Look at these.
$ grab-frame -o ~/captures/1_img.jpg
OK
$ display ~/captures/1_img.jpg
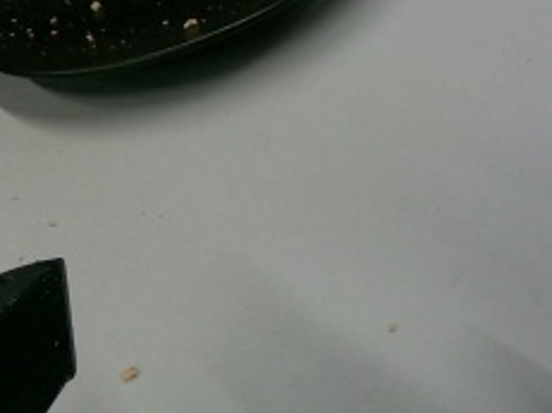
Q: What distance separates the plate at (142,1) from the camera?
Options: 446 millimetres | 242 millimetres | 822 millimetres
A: 242 millimetres
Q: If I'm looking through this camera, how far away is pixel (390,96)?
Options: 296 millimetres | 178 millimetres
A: 178 millimetres
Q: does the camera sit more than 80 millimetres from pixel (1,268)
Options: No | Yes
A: Yes
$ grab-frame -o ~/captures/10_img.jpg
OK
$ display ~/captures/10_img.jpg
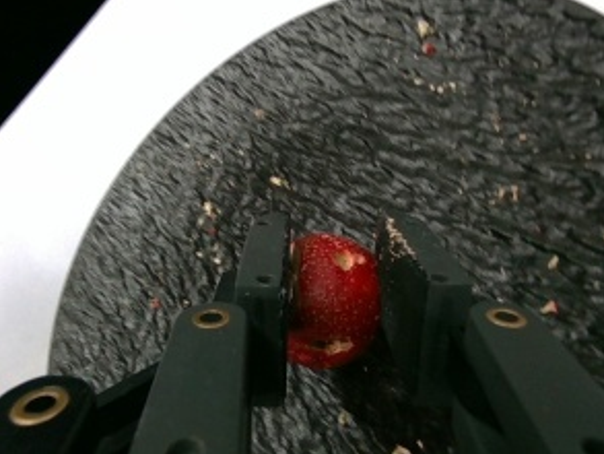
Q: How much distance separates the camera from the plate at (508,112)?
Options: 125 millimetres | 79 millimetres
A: 125 millimetres
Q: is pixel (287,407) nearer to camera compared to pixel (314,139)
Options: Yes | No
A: Yes
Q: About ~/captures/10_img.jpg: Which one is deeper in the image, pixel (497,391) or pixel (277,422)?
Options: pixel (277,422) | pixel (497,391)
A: pixel (277,422)
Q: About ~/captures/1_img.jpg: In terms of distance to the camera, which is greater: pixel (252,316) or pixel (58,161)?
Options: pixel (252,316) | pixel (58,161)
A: pixel (58,161)
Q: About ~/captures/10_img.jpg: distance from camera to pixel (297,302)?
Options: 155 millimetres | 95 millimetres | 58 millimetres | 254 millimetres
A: 95 millimetres
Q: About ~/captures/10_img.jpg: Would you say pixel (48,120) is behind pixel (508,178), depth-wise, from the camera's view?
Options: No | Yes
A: Yes
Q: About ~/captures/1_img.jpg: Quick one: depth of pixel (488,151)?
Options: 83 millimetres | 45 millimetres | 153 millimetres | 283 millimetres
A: 153 millimetres
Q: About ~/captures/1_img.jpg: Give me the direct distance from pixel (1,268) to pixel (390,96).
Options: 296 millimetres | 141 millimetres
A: 141 millimetres
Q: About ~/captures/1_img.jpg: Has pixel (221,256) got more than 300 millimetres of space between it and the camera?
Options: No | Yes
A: No
